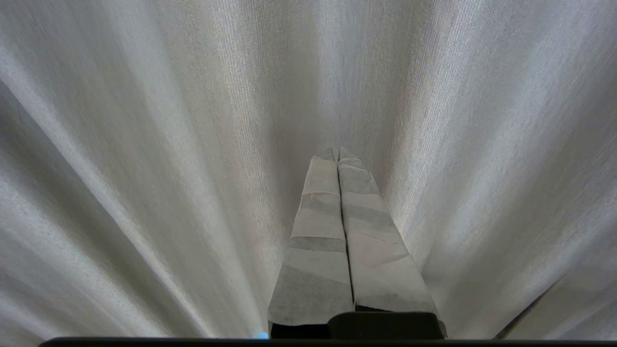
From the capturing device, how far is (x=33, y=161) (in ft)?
1.443

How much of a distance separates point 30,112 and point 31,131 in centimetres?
3.2

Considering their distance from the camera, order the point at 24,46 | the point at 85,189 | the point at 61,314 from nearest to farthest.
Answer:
the point at 24,46
the point at 85,189
the point at 61,314

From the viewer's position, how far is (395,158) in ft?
1.370

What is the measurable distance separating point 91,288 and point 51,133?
1.165ft

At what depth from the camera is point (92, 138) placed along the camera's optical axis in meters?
0.415

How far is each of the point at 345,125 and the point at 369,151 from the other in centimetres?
5.0

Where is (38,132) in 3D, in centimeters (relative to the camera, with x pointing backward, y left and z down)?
(-41.3, 35.9, -6.2)

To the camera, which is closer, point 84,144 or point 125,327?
point 84,144

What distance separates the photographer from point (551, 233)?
0.477 metres

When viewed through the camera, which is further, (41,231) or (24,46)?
(41,231)

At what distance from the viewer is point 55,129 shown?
1.335ft

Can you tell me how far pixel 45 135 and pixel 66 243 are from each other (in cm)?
22.2

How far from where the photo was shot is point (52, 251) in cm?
55.2

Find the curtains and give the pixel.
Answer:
(145, 145)

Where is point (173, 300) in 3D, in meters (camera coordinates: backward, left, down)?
(-0.674, 0.292, 0.261)

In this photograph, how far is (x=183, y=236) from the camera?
540 millimetres

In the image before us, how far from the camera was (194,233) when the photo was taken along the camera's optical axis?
53.3 cm
